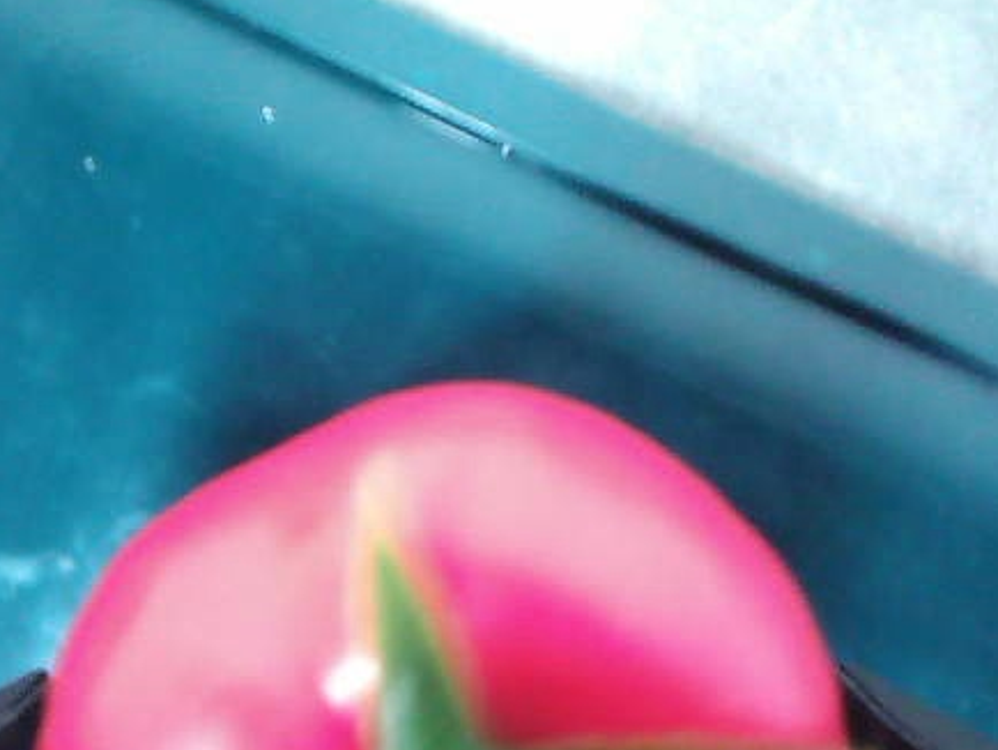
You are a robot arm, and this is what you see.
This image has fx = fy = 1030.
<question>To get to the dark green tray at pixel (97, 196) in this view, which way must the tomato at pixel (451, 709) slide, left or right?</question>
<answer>Left.</answer>
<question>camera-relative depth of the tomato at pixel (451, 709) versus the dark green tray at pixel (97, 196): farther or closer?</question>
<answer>Closer.</answer>
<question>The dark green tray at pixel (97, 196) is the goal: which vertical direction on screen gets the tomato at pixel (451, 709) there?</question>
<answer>Up.</answer>
